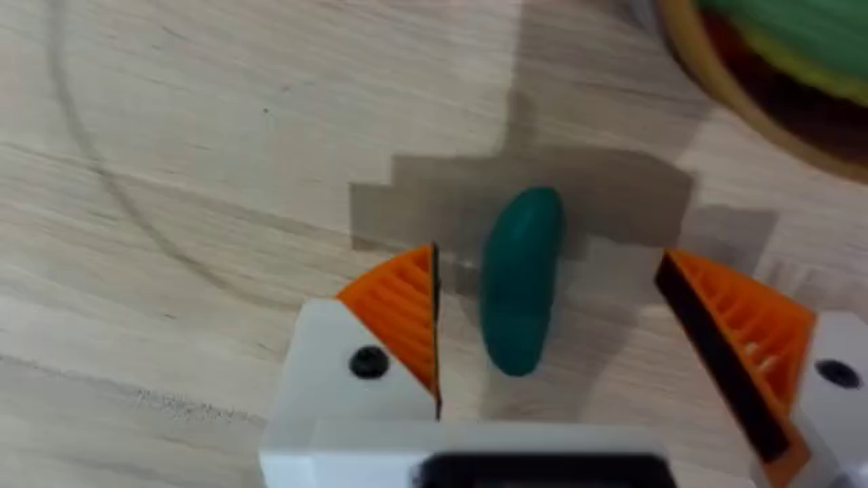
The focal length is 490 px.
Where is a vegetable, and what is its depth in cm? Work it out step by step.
Position in the image: (522, 277)
Opposite edges: (478, 272), (555, 285)
Size in the image = √((555 - 478)² + (285 - 272)²) = 78 px
Real size ≈ 3.2 cm
Distance from the camera = focal length · real size / size in the image = 490 · 3.2 / 78 = 20.1 cm
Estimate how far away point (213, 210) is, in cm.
22.6
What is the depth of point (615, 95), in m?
0.188
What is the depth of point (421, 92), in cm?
19.3
